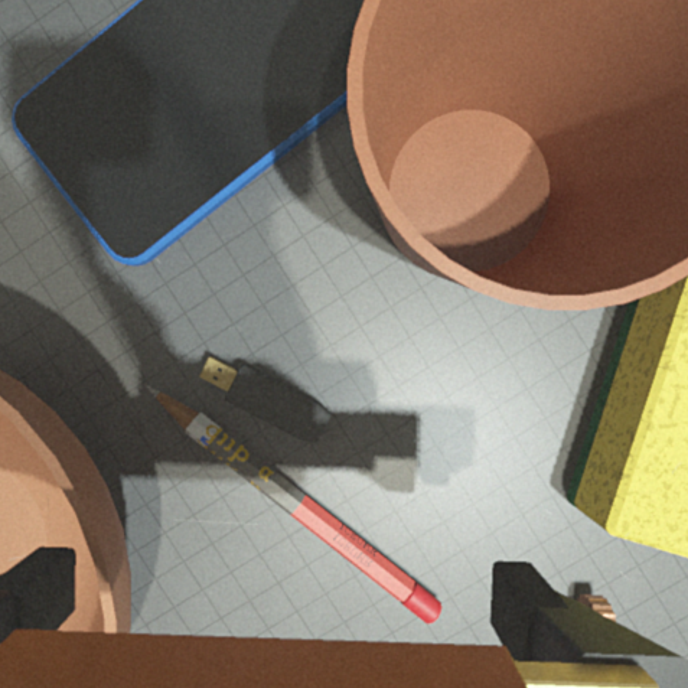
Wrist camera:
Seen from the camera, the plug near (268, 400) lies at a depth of 7.7 in.
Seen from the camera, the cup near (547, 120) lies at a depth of 7.5 in.
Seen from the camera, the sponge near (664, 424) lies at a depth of 6.9 in.
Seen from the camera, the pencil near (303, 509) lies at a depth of 7.9 in.
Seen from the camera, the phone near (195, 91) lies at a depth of 7.7 in.
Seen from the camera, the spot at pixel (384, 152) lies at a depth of 6.8 in.
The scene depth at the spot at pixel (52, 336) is 8.1 in.
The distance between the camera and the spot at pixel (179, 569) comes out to 8.2 in.
